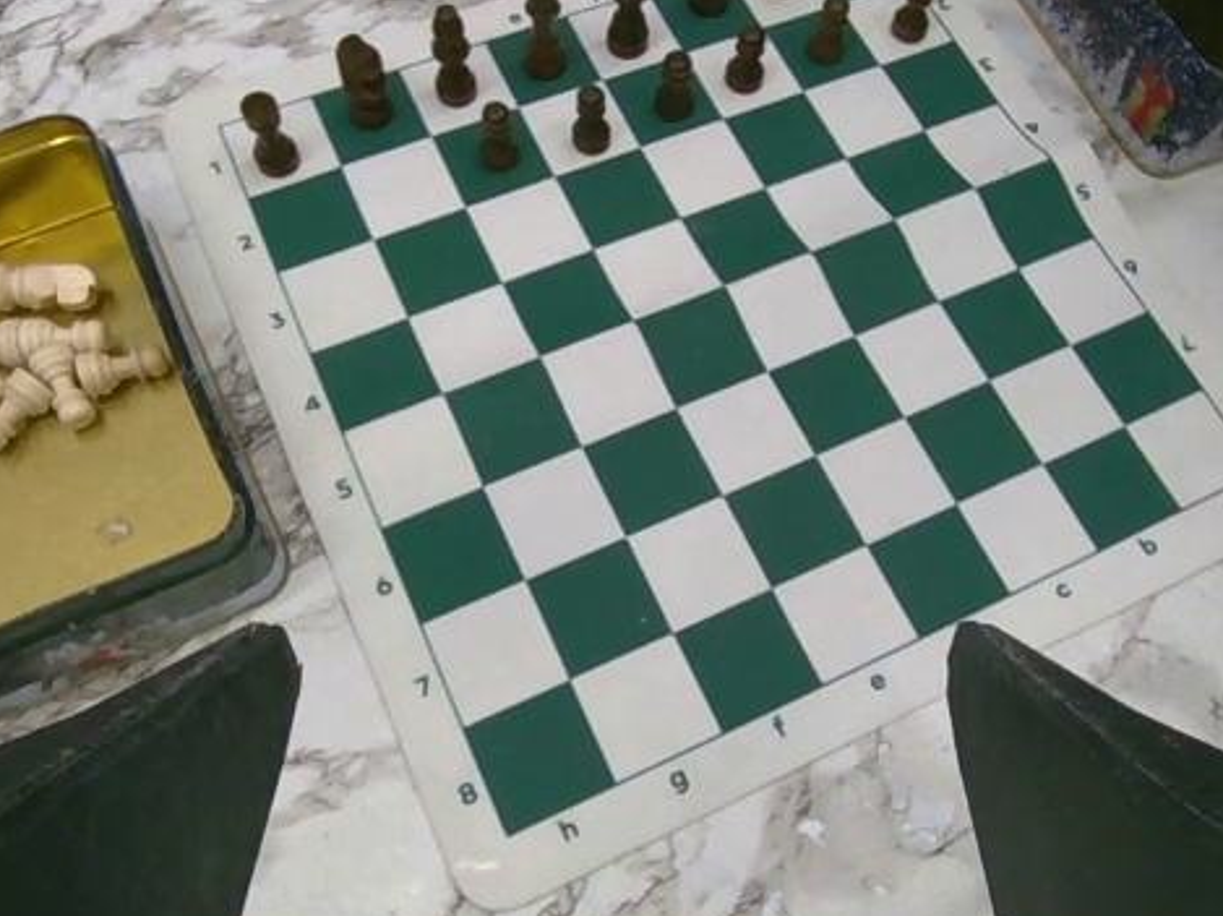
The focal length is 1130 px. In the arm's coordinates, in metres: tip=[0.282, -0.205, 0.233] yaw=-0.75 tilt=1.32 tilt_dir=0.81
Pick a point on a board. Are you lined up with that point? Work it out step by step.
Board: at (749, 395)
Going straight down, the gripper lands at: (606, 873)
Gap right in the picture ≈ 0.048 m
Gap up in the picture ≈ 0.165 m
Picture right, in the arm's axes = (cos(yaw), sin(yaw)) = (cos(-0.75), sin(-0.75)) = (0.732, -0.682)
Picture up, in the arm's axes = (-sin(yaw), cos(yaw)) = (0.682, 0.732)
Move = gap right × picture right + gap up × picture up = 0.048 × (0.732, -0.682) + 0.165 × (0.682, 0.732) = (0.148, 0.088) m
New position = tip + move = (0.282, -0.205) + (0.148, 0.088) = (0.430, -0.117) m
Length of the move = √(0.148² + 0.088²) = 0.172 m
Lined up (within 0.02 m)? 0.172 ≥ 0.02, so no
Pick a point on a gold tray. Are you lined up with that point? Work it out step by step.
Gold tray: at (66, 525)
Going straight down, the gripper lands at: (606, 873)
Gap right in the picture ≈ -0.182 m
Gap up in the picture ≈ 0.108 m
Picture right, in the arm's axes = (cos(yaw), sin(yaw)) = (cos(-0.75), sin(-0.75)) = (0.732, -0.682)
Picture up, in the arm's axes = (-sin(yaw), cos(yaw)) = (0.682, 0.732)
Move = gap right × picture right + gap up × picture up = -0.182 × (0.732, -0.682) + 0.108 × (0.682, 0.732) = (-0.060, 0.203) m
New position = tip + move = (0.282, -0.205) + (-0.060, 0.203) = (0.222, -0.002) m
Length of the move = √((-0.060)² + 0.203²) = 0.212 m
Lined up (within 0.02 m)? 0.212 ≥ 0.02, so no
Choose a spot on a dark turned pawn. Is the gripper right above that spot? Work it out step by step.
Dark turned pawn: at (452, 48)
Going straight down, the gripper lands at: (606, 873)
Gap right in the picture ≈ -0.065 m
Gap up in the picture ≈ 0.292 m
Picture right, in the arm's axes = (cos(yaw), sin(yaw)) = (cos(-0.75), sin(-0.75)) = (0.732, -0.682)
Picture up, in the arm's axes = (-sin(yaw), cos(yaw)) = (0.682, 0.732)
Move = gap right × picture right + gap up × picture up = -0.065 × (0.732, -0.682) + 0.292 × (0.682, 0.732) = (0.152, 0.258) m
New position = tip + move = (0.282, -0.205) + (0.152, 0.258) = (0.434, 0.053) m
Length of the move = √(0.152² + 0.258²) = 0.299 m
Lined up (within 0.02 m)? 0.299 ≥ 0.02, so no
